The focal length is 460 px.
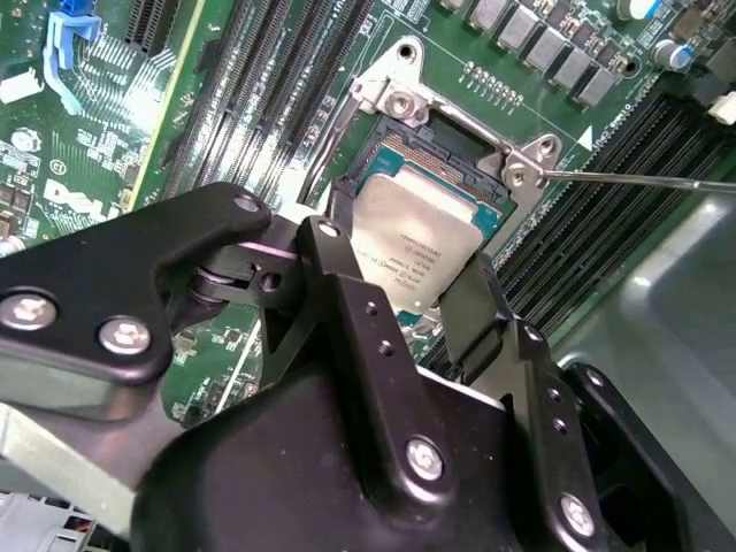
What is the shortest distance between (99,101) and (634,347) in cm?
20.0

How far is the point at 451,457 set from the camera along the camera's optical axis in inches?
2.66

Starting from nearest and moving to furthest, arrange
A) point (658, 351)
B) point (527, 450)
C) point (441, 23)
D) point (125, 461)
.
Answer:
point (125, 461)
point (527, 450)
point (441, 23)
point (658, 351)

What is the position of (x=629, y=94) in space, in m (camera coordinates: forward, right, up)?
(0.142, 0.083, 0.056)

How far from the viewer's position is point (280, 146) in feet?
0.483

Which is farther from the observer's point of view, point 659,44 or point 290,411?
point 659,44

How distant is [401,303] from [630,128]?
92 millimetres

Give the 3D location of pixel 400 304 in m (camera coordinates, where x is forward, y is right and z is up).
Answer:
(0.158, 0.012, -0.011)

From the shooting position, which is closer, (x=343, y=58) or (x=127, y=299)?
(x=127, y=299)

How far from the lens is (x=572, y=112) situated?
14.4cm

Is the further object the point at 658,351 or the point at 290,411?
the point at 658,351

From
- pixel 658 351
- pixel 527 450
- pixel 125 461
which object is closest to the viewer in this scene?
pixel 125 461

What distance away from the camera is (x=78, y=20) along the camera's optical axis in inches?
4.76

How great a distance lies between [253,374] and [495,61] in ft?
0.507

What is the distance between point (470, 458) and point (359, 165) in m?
0.099

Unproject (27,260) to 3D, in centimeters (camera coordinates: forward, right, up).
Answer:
(6.5, -4.9, 0.2)

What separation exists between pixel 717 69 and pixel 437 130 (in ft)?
0.276

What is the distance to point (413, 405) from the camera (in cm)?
7.3

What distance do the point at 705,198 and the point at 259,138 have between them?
158mm

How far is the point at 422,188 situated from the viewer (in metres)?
0.145

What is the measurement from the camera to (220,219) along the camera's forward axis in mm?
98

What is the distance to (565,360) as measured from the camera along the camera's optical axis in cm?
18.9

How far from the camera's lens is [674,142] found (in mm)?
147
